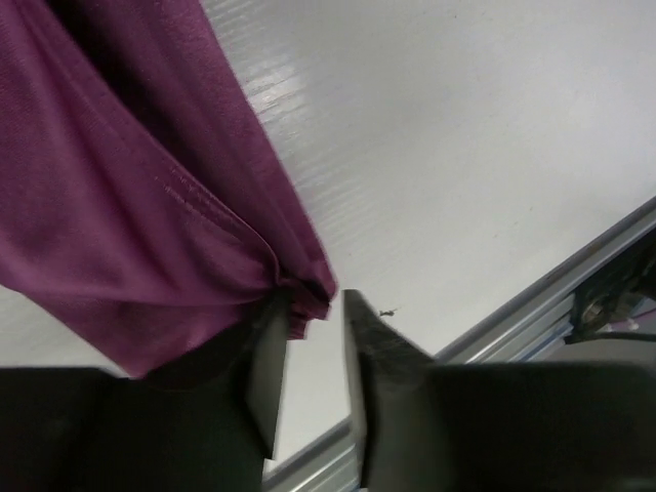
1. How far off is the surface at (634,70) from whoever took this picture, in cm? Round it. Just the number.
24
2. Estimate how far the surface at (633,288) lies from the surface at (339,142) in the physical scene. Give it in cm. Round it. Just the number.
38
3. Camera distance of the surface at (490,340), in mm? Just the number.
318
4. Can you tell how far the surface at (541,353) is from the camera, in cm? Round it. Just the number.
38
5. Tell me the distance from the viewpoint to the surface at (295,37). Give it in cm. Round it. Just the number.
13
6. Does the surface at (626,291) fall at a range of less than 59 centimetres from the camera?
yep
